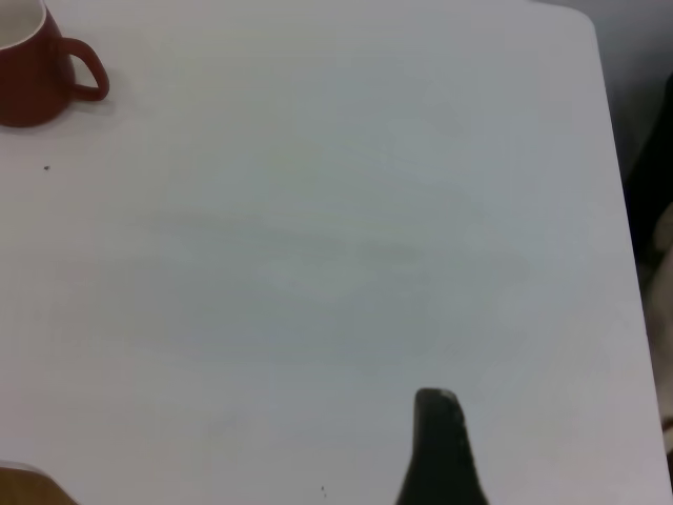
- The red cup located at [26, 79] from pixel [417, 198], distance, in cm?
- 31.1 cm.
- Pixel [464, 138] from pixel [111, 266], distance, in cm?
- 31.7 cm.
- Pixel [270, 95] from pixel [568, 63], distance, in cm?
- 29.5 cm.
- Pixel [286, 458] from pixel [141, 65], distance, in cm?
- 37.1 cm.
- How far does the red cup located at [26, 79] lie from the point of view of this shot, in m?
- 0.470 m.
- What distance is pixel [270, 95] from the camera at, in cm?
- 57.6 cm.
